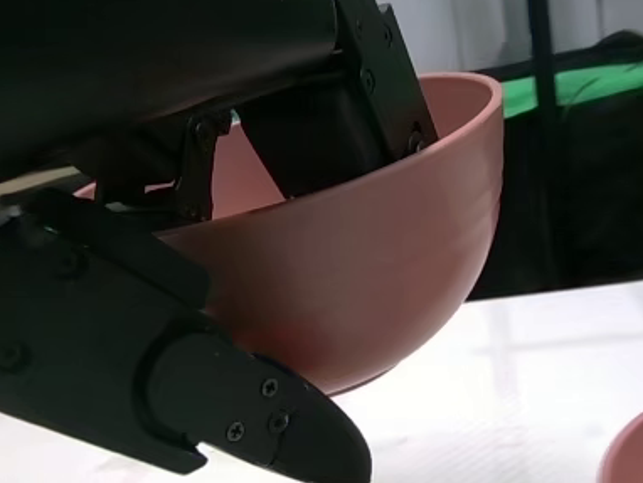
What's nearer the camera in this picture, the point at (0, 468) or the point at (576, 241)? point at (0, 468)
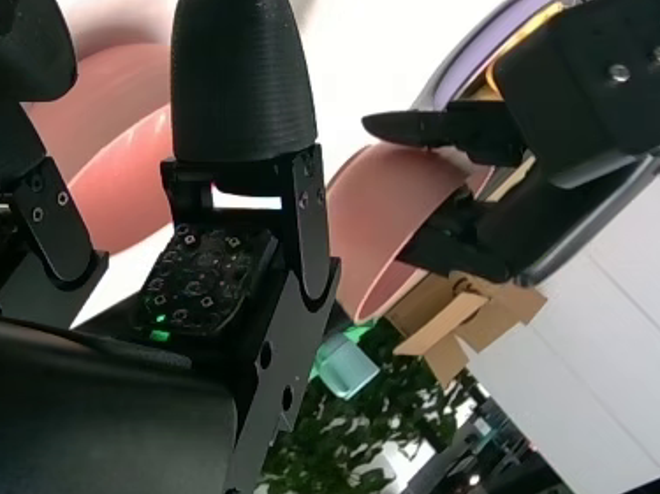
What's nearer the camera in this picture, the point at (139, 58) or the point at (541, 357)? point at (139, 58)
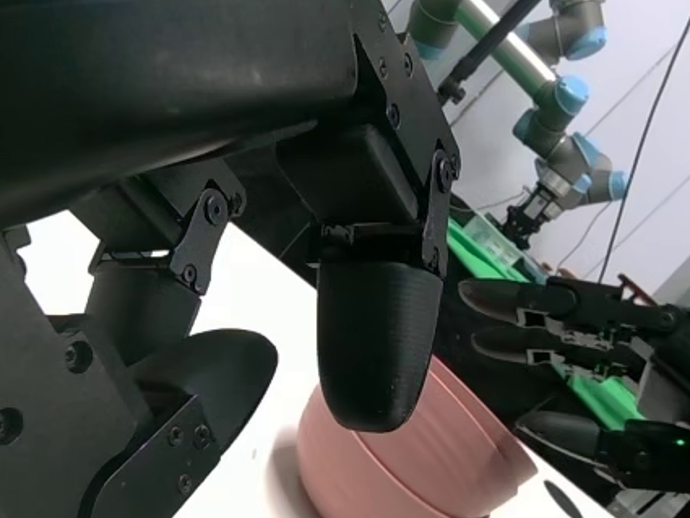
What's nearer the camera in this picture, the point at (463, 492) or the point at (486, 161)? point at (463, 492)
